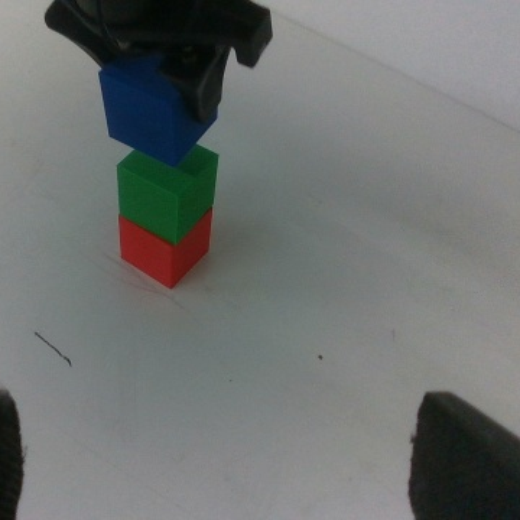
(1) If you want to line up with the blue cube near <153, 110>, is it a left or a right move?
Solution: My answer: left.
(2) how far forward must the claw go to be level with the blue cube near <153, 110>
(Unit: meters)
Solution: About 0.264 meters along the axis.
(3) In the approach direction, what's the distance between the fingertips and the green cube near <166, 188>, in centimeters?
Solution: Looks like 30.4 centimeters.
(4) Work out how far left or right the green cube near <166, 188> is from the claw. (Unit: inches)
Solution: Around 0.8 inches left.
